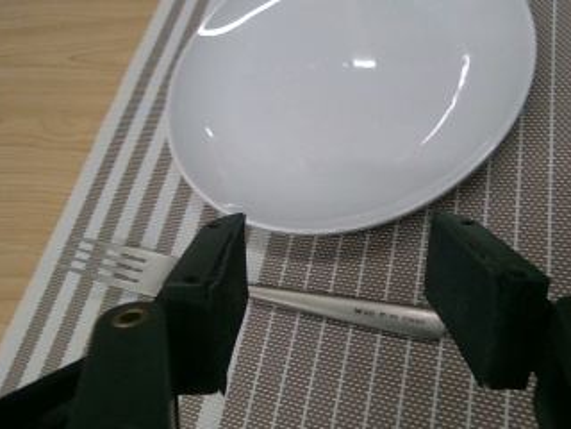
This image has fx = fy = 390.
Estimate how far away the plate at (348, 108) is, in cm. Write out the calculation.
Actual size: about 18.5 cm
Edges: (168, 117), (516, 117)
Apparent size = 516 - 168 = 348 px
Depth = focal length * actual size / apparent size = 390 * 18.5 / 348 = 20.7 cm
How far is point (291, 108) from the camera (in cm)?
22.7
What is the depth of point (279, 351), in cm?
17.9
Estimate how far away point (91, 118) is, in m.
0.280
